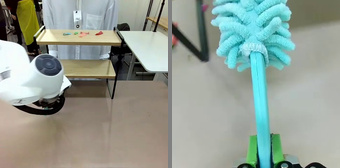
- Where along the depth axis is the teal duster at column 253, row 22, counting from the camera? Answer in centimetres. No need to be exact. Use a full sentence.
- The camera is separated from the teal duster at column 253, row 22 by 12 centimetres.
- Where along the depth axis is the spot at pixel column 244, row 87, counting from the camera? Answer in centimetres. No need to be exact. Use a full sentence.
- The camera is separated from the spot at pixel column 244, row 87 by 26 centimetres.
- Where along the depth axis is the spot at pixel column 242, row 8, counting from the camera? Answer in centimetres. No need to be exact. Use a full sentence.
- The camera is separated from the spot at pixel column 242, row 8 by 12 centimetres.
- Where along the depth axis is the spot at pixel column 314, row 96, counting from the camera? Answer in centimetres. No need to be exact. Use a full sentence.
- The camera is separated from the spot at pixel column 314, row 96 by 25 centimetres.
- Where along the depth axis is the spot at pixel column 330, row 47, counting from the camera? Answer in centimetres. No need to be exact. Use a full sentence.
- The camera is separated from the spot at pixel column 330, row 47 by 26 centimetres.
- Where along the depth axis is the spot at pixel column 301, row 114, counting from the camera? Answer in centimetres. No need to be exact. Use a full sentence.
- The camera is separated from the spot at pixel column 301, row 114 by 25 centimetres.
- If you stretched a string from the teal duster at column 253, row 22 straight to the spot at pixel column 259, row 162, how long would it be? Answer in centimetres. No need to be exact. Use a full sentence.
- As the crow flies, the teal duster at column 253, row 22 to the spot at pixel column 259, row 162 is 10 centimetres.
